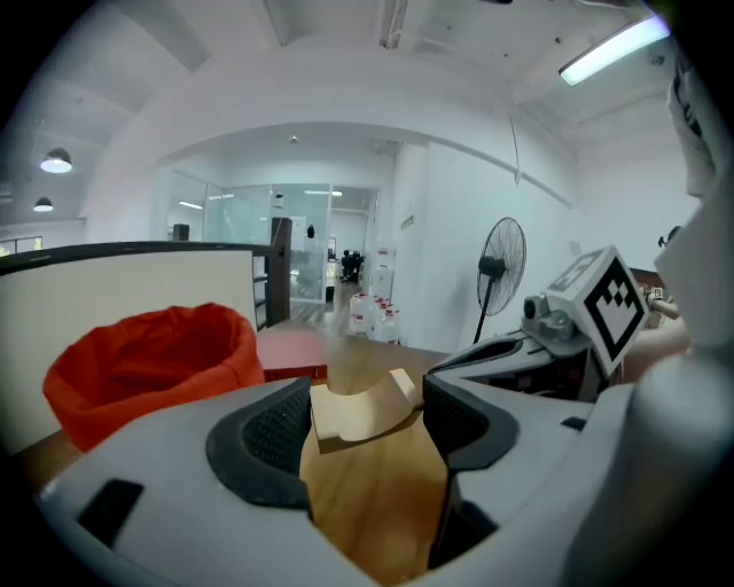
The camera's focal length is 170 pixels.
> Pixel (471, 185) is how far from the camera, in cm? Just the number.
132.0
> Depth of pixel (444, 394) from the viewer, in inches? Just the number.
2.6
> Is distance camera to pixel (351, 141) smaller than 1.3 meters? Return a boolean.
false
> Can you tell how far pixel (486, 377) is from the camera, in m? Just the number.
0.107
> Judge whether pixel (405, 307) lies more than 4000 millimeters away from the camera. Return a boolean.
false
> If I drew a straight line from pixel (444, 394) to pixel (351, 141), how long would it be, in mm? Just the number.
3973
